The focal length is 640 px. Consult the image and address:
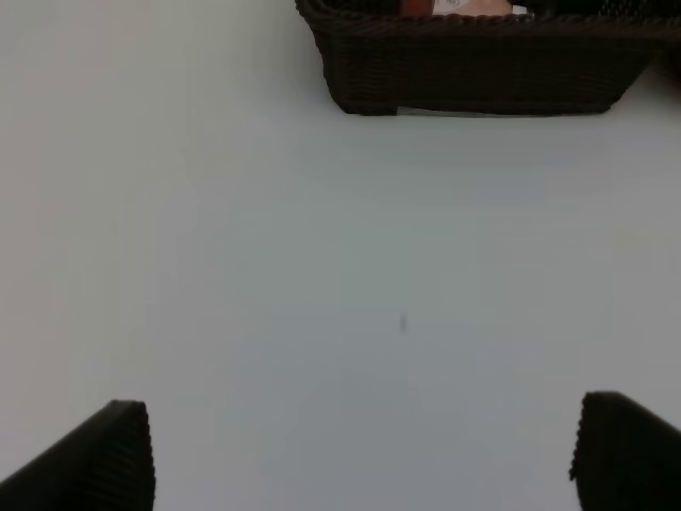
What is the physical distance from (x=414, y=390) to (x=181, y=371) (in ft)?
0.462

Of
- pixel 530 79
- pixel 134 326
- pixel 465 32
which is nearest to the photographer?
pixel 134 326

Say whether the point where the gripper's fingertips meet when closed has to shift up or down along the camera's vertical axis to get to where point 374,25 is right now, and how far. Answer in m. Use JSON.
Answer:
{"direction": "up", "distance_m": 0.186}

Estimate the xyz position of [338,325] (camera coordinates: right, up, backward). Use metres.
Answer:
(-0.005, -0.043, -0.415)

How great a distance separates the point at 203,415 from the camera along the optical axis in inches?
14.71

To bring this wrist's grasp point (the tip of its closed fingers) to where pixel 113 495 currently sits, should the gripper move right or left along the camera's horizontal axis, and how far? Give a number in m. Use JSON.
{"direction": "left", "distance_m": 0.041}

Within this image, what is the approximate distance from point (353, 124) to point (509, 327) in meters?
0.213

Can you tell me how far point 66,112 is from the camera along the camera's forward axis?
51.4 centimetres

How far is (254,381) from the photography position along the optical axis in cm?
38.8

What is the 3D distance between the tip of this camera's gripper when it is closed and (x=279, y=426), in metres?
0.261

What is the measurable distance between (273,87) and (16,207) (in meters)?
0.221

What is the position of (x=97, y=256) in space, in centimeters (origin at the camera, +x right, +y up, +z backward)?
(-16.7, 0.2, -43.5)

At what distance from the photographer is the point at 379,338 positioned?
411 millimetres

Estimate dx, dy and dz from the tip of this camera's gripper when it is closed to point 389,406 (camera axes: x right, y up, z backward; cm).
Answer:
(2.3, -5.7, -26.0)

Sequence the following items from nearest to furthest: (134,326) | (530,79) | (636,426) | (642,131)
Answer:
(636,426), (134,326), (530,79), (642,131)

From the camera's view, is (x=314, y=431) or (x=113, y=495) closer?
(x=113, y=495)

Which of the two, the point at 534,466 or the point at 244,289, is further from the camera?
the point at 244,289

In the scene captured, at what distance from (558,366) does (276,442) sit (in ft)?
0.593

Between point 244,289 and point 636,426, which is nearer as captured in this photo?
point 636,426

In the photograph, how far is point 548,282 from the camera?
0.445 m

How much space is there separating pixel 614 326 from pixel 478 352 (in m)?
0.096

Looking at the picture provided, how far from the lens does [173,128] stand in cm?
51.2

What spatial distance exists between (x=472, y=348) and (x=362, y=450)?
0.098m

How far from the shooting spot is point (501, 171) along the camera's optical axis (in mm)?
505

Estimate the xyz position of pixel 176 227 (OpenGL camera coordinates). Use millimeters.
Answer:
(-119, 22, -454)

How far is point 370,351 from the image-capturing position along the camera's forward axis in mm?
405

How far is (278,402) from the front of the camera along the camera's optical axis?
0.381 m
